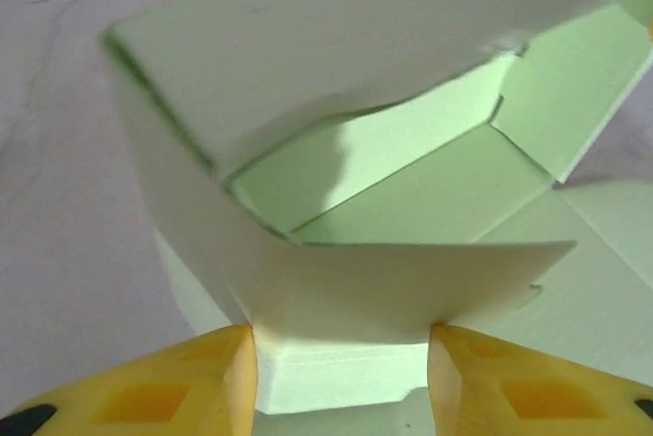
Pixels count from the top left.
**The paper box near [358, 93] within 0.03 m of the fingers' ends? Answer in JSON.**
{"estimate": false}

